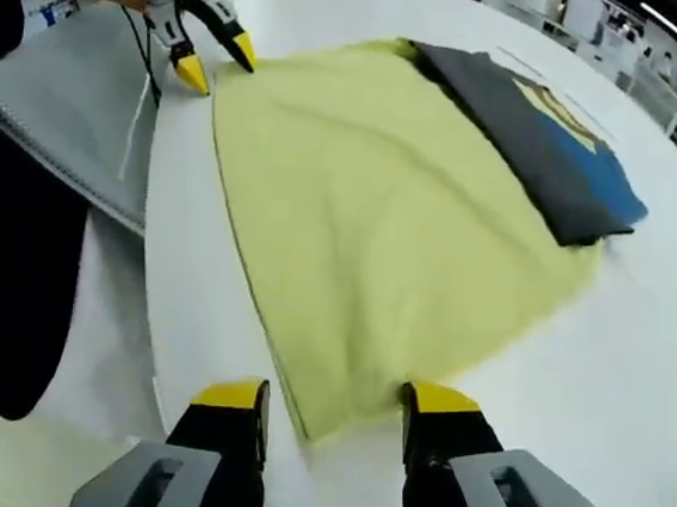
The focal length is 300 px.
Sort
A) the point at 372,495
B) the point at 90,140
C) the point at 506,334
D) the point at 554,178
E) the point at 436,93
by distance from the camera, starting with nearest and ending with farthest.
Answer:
1. the point at 372,495
2. the point at 506,334
3. the point at 90,140
4. the point at 554,178
5. the point at 436,93

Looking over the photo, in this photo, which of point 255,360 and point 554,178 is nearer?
point 255,360

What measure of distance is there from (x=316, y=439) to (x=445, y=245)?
0.119 meters

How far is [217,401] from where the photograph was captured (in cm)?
8.5

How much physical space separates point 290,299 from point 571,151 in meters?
0.299

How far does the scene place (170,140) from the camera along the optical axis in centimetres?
20.9

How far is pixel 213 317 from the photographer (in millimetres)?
135

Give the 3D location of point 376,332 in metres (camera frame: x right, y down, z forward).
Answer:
(0.018, 0.037, 0.133)

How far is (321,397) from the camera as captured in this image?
0.117 m

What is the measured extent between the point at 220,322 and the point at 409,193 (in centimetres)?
13.2

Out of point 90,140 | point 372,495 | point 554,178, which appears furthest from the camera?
point 554,178

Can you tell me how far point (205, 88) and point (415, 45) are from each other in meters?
0.247

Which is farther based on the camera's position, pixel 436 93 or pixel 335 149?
pixel 436 93

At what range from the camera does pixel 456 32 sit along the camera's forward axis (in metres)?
0.421

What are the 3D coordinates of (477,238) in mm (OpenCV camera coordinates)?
(82, -8, 162)

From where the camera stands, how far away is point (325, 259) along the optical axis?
15.4cm

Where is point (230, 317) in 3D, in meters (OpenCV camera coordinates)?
(-0.052, 0.031, 0.136)

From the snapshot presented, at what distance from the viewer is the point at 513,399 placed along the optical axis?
0.117m

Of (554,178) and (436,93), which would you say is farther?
(436,93)

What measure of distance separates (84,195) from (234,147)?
0.377ft

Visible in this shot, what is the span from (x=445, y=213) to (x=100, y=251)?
9.44 inches

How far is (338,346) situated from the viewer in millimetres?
129

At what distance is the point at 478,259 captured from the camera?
155 mm
